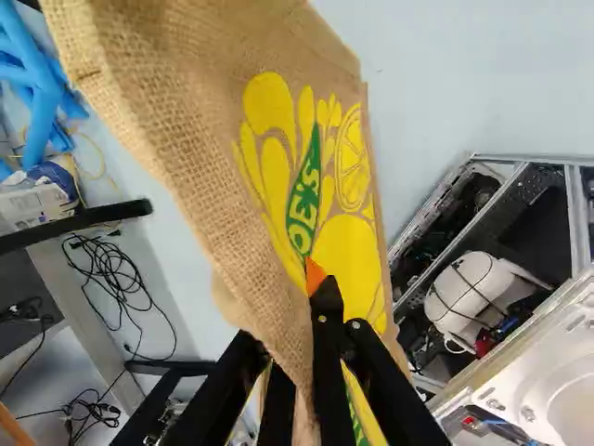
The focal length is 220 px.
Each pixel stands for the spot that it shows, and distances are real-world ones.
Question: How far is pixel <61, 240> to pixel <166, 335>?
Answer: 698 mm

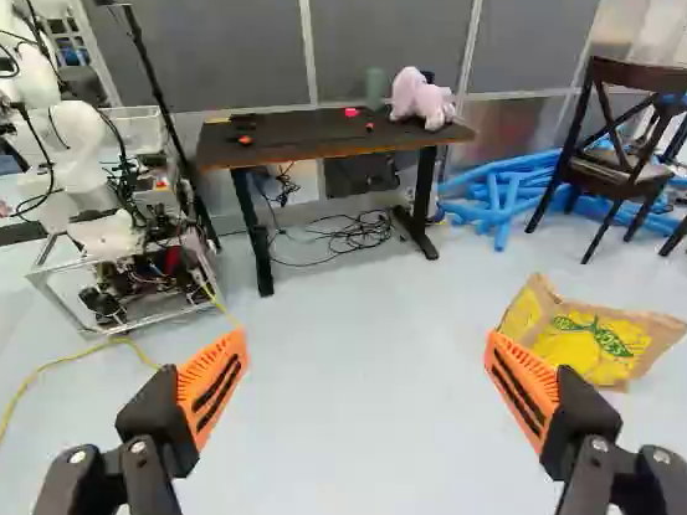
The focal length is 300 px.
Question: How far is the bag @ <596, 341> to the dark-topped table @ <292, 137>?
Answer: 1330 mm

